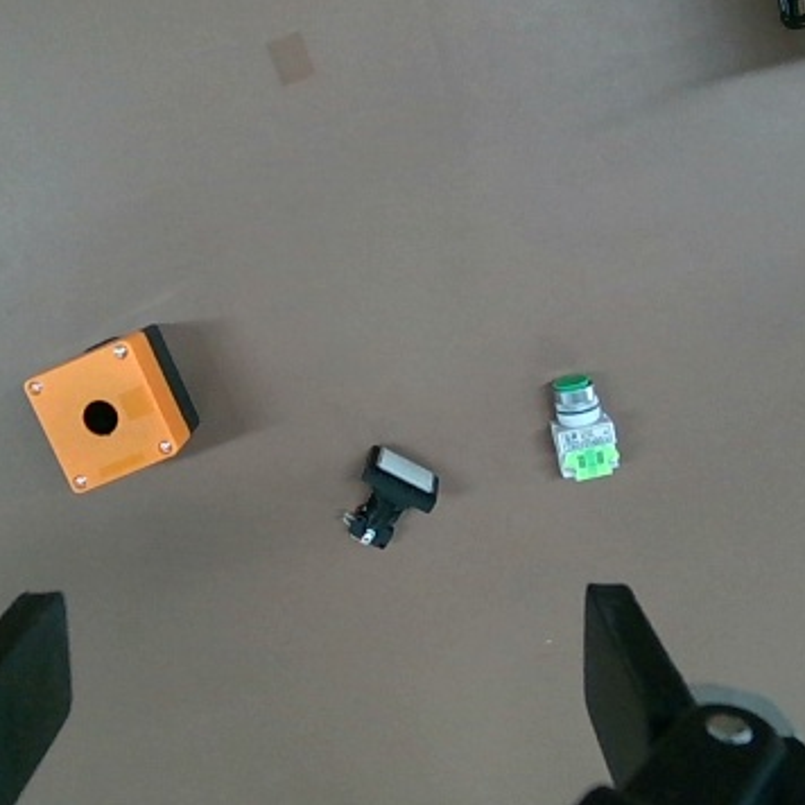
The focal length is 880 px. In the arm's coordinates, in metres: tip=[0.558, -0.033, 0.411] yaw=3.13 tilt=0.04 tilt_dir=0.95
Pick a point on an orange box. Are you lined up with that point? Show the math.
Orange box: pixel (116, 412)
Where the gripper would land: (387, 292)
Offset right in the picture ~ -0.165 m
Offset up in the picture ~ -0.064 m
Picture right, in the arm's axes = (cos(yaw), sin(yaw)) = (cos(3.13), sin(3.13)) = (-1.000, 0.012)
Picture up, in the arm's axes = (-sin(yaw), cos(yaw)) = (-0.012, -1.000)
Move = offset right * picture right + offset up * picture up = -0.165 * (-1.000, 0.012) + (-0.064) * (-0.012, -1.000) = (0.166, 0.062) m
New position = tip + move = (0.558, -0.033) + (0.166, 0.062) = (0.724, 0.029) m
Length of the move = sqrt(0.166**2 + 0.062**2) = 0.177 m
Lined up (within 0.02 m)? 0.177 >= 0.02, so no
